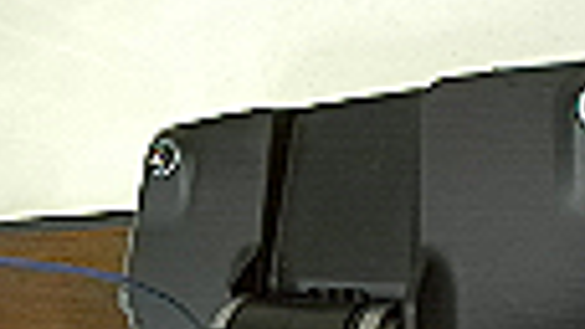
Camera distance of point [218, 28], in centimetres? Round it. 104 centimetres
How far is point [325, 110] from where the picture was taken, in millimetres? 614 millimetres
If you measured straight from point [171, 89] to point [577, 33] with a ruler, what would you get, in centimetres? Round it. 81 centimetres
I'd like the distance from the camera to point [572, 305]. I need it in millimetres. 379 millimetres
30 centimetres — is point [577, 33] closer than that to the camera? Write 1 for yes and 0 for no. 0
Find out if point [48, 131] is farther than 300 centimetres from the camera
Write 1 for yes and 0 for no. 0
